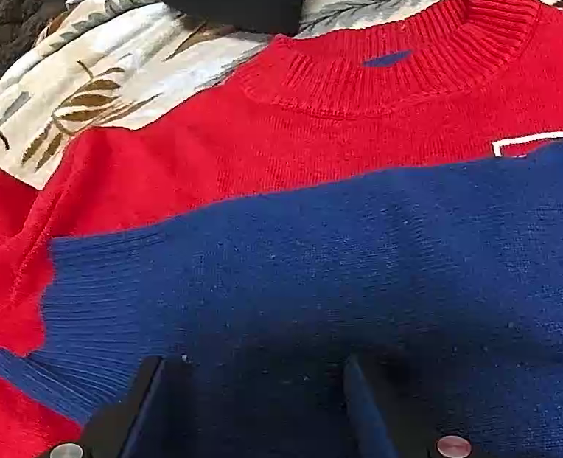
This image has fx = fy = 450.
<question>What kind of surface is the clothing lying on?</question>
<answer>It is lying on a cream-coloured cloth with a leafy pattern.</answer>
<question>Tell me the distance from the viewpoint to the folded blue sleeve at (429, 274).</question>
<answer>Roughly 11.1 cm.</answer>
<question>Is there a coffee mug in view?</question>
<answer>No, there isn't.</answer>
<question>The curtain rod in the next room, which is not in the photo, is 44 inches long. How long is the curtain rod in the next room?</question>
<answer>The curtain rod is 44 inches long.</answer>
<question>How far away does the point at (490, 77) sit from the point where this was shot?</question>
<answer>Roughly 15.9 cm.</answer>
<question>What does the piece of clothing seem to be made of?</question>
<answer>It seems to be made of a knitted fabric.</answer>
